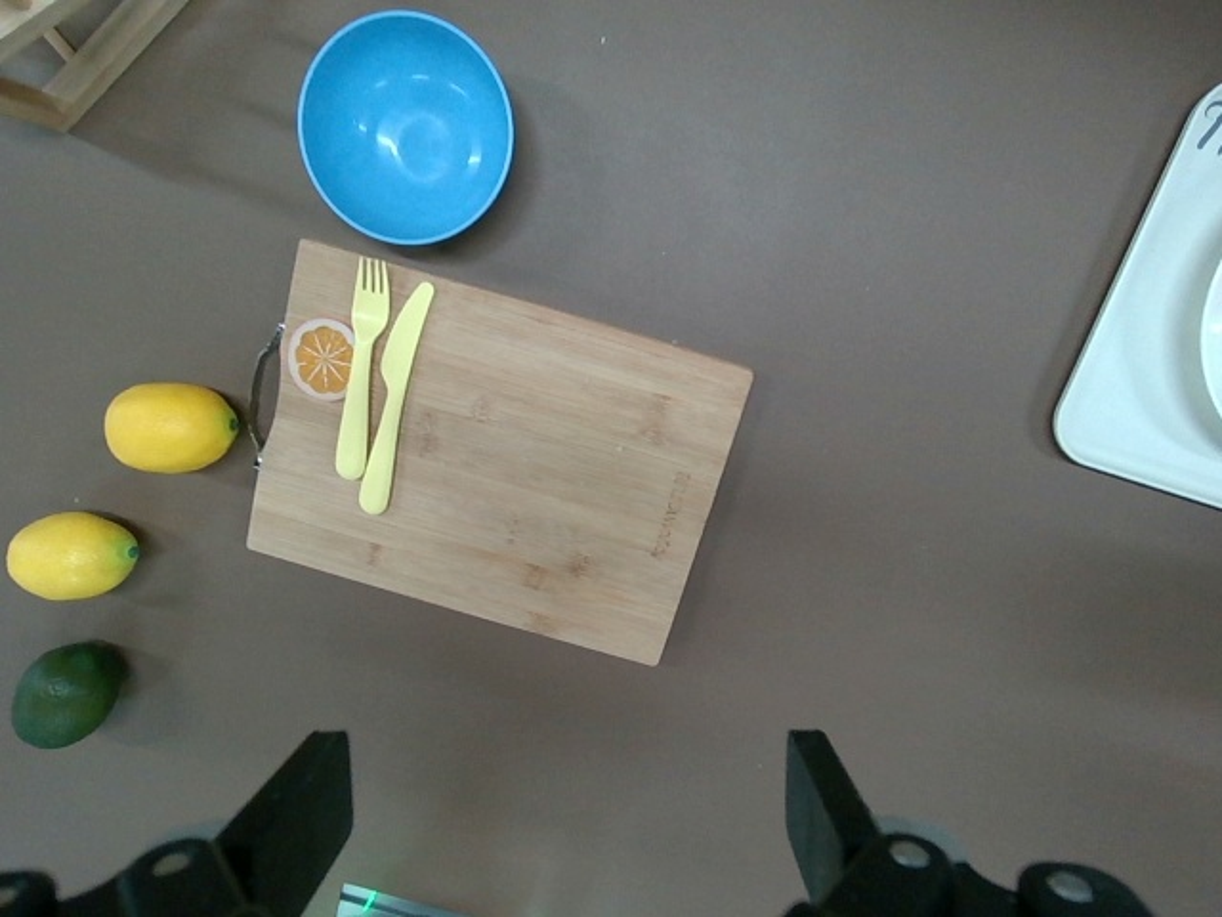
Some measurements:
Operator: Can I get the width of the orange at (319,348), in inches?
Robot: 1.9
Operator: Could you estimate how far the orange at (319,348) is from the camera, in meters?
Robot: 0.528
